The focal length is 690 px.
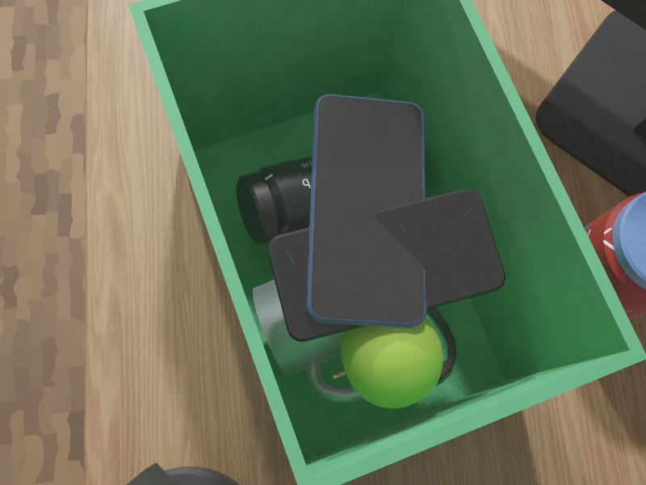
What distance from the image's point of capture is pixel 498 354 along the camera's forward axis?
0.58m

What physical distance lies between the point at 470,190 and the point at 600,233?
128 mm

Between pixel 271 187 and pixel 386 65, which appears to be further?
pixel 386 65

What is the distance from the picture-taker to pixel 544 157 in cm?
40.5

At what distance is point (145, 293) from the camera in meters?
0.59

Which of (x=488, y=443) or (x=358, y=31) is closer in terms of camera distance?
(x=358, y=31)

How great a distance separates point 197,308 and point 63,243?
39.18 inches

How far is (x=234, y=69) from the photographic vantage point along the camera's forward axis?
0.52 m

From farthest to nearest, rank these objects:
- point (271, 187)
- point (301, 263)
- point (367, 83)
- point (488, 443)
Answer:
1. point (367, 83)
2. point (488, 443)
3. point (271, 187)
4. point (301, 263)

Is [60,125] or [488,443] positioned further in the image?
[60,125]

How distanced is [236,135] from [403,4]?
19.3cm

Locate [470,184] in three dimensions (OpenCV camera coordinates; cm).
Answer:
(10.9, -4.3, 51.5)

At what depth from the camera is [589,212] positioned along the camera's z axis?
634 millimetres

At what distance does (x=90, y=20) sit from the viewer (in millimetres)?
658

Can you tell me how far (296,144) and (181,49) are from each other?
184 millimetres

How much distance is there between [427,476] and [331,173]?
0.27 metres

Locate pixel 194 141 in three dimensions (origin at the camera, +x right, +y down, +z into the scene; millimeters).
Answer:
(-112, -88, 606)

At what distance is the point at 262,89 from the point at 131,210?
0.526ft

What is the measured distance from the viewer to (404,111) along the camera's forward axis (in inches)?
18.66

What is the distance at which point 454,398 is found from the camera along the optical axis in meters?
0.58

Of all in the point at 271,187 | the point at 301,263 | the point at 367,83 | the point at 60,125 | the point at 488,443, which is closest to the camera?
the point at 301,263

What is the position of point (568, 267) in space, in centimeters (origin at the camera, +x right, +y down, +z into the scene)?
(14.6, 1.5, 41.2)

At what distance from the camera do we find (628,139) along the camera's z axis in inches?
25.40
